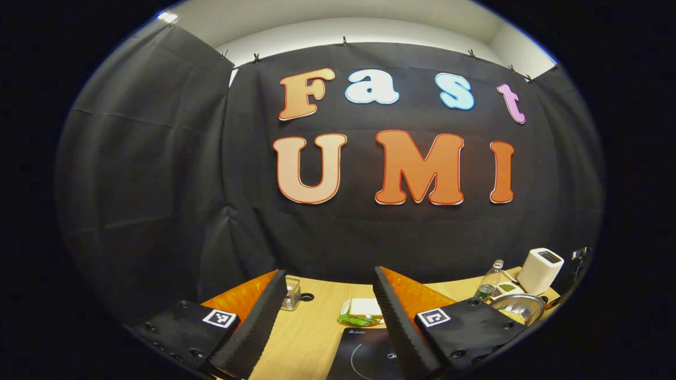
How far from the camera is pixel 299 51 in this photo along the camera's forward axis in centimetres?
78.0

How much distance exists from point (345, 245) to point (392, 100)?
2.285ft

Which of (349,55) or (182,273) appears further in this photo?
(349,55)

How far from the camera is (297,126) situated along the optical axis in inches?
29.37

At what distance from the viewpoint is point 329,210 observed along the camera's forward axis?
2.318 feet

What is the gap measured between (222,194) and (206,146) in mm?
263

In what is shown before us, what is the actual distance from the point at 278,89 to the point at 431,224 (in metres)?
0.998

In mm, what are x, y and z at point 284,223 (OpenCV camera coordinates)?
(-230, 167, 762)

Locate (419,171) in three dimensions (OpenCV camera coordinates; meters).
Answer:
(0.297, -0.077, 0.626)

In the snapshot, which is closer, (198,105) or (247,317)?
(247,317)

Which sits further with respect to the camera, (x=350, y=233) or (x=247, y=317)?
(x=350, y=233)

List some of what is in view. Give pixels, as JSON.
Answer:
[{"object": "induction cooktop", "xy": [369, 360]}, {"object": "pot", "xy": [516, 308]}]

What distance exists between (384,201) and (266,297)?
599mm

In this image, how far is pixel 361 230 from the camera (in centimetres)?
67.9

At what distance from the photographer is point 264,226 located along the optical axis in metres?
0.798

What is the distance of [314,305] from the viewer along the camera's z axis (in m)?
0.493

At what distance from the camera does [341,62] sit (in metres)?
0.720

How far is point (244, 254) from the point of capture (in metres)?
0.750
